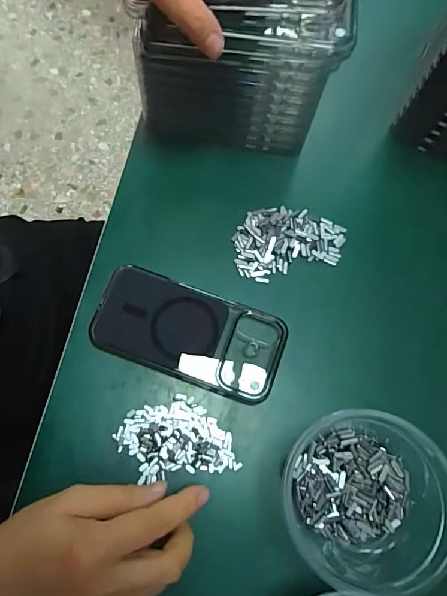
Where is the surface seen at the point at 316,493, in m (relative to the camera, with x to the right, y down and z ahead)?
(0.065, 0.139, 0.281)

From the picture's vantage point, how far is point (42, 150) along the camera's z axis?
1.272m

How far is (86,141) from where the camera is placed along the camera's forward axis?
1.289 metres

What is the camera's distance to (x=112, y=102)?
1.348 m

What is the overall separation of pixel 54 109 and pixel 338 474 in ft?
4.516

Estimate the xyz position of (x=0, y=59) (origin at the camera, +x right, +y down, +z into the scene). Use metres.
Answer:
(-0.757, -0.798, 1.393)

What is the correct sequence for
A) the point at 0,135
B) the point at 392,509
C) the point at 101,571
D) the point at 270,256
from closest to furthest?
the point at 101,571 < the point at 392,509 < the point at 270,256 < the point at 0,135

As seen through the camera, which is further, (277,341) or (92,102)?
(92,102)

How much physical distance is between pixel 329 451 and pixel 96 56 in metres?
1.548

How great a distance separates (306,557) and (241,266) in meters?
0.221

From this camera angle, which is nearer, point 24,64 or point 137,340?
point 137,340

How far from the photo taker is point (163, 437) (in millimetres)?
297

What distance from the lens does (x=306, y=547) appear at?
238 millimetres

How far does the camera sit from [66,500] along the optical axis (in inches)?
9.60

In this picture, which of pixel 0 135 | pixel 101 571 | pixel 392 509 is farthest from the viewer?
pixel 0 135

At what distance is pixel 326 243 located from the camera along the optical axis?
374 mm

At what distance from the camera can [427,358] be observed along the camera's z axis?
0.419 meters

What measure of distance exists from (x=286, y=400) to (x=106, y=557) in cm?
20.2

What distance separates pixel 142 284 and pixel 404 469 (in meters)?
0.240

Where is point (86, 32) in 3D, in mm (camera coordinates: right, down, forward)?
(-475, -900, 1449)

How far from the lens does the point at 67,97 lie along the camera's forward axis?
1317 millimetres

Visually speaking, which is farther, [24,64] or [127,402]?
[24,64]

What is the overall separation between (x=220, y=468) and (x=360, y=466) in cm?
10.1
